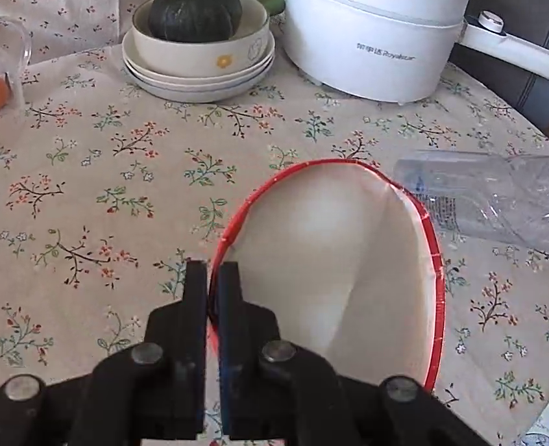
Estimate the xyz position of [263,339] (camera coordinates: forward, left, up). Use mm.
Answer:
(93, 2, -28)

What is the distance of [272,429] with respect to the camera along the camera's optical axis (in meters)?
0.074

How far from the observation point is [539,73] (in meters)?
0.435

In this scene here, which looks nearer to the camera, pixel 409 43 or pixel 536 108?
pixel 409 43

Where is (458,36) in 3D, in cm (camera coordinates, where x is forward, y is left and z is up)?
(41.1, -23.3, 21.5)

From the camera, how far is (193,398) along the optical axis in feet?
0.243

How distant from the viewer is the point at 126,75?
16.74 inches

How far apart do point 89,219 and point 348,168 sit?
0.230 metres

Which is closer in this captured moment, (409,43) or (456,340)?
(456,340)

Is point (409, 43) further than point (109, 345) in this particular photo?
Yes

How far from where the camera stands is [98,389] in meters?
0.067

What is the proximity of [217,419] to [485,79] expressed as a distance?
27.73 inches

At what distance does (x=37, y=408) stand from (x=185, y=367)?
0.106 ft

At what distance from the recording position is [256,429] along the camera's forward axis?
0.073 m

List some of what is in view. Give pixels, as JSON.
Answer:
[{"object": "bottle", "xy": [534, 206]}]

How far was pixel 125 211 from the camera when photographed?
0.310m

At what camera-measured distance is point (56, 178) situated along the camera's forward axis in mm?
318

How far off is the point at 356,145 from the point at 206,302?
0.325m
